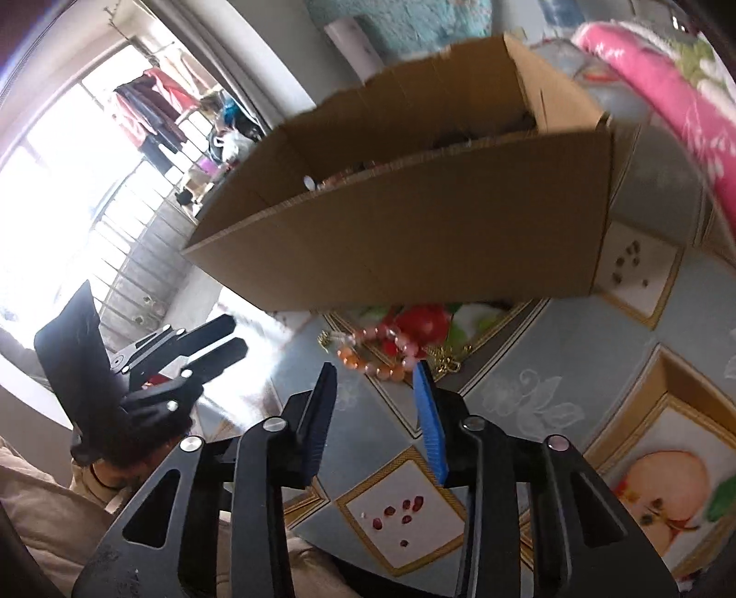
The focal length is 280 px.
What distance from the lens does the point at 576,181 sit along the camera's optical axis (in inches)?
3.02

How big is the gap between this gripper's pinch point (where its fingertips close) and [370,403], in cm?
5.7

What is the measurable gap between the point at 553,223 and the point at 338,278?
13.0 centimetres

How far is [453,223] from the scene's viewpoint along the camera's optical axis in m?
0.114

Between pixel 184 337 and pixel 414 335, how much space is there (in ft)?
0.585

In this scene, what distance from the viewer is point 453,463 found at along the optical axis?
6.5cm

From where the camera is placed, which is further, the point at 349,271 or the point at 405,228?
the point at 349,271

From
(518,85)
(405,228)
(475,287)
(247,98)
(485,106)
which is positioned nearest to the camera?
(405,228)

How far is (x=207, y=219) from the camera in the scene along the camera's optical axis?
0.795 feet

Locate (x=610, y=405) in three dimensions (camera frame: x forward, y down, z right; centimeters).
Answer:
(10.2, 5.3, 12.1)

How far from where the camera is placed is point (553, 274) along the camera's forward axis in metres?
0.128

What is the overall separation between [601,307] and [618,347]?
27 millimetres

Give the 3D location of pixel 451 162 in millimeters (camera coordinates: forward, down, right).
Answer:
(86, -48, 26)

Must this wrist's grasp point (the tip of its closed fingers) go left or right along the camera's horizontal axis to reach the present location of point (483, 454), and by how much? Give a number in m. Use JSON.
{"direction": "right", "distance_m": 0.027}

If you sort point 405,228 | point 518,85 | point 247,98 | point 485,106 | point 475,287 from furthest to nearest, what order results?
1. point 247,98
2. point 485,106
3. point 518,85
4. point 475,287
5. point 405,228

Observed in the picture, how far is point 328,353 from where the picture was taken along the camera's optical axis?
21.8 centimetres

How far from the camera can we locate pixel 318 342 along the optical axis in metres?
0.229

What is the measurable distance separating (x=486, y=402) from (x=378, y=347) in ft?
0.277

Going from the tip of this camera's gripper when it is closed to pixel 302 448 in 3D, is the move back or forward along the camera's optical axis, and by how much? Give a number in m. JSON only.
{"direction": "back", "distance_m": 0.062}

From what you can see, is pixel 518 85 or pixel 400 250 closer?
pixel 400 250

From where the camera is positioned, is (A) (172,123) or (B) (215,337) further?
(A) (172,123)

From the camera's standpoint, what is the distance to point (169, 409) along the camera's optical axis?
0.411 ft

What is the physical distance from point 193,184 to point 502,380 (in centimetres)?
181.9

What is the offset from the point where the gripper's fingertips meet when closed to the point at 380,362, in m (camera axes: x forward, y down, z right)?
(0.060, 0.004, 0.002)

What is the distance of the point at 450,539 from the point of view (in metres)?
0.109

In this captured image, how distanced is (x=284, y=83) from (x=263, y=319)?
1702 mm

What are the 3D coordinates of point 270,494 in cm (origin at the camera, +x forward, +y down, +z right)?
(5.0, 4.2, -2.3)
